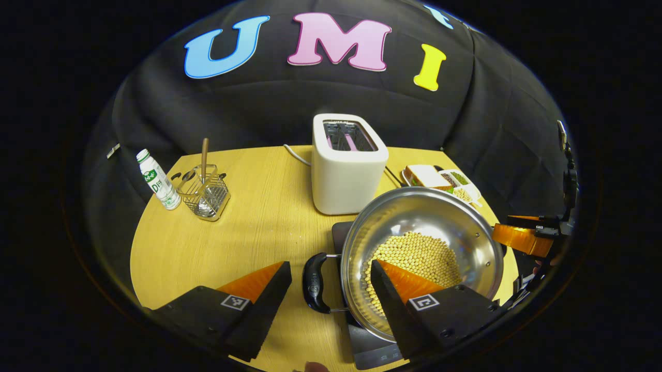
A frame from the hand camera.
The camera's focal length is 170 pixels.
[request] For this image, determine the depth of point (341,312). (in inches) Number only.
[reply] 7.4
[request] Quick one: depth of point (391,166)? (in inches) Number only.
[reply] 18.1
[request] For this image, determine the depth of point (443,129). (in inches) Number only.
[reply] 26.4
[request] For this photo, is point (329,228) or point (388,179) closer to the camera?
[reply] point (329,228)
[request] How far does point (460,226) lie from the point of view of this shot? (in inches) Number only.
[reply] 8.5
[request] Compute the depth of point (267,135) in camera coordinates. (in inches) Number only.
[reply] 22.9
